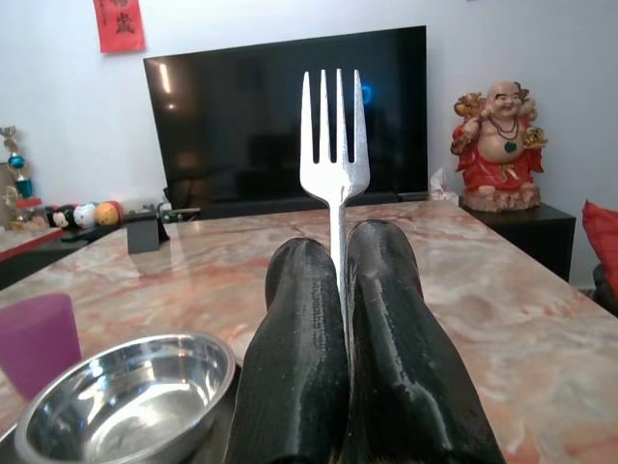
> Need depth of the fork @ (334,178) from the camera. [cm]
12.3 centimeters
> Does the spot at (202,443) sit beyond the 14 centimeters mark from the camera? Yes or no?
yes
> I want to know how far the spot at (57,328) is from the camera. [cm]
36.0 centimeters
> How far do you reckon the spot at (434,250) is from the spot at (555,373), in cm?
32.3 centimeters
